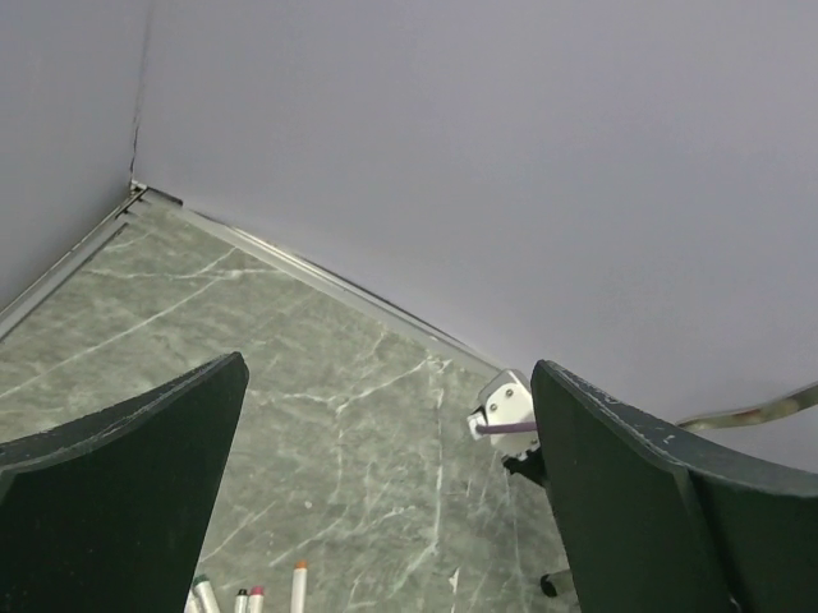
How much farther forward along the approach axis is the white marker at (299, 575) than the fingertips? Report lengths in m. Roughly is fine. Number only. 0.02
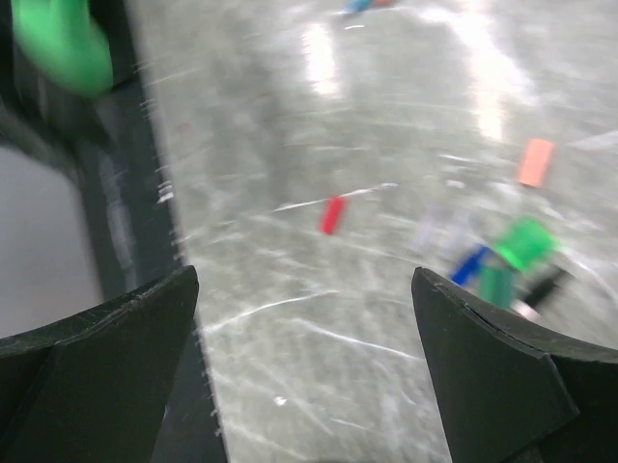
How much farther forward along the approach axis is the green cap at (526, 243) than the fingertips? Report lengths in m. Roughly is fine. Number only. 0.07
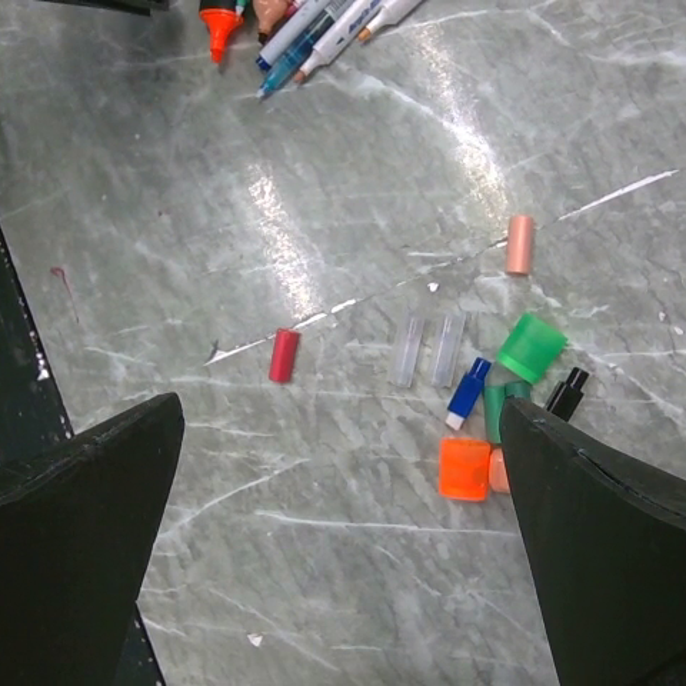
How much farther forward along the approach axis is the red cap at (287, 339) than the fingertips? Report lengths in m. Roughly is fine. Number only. 0.13
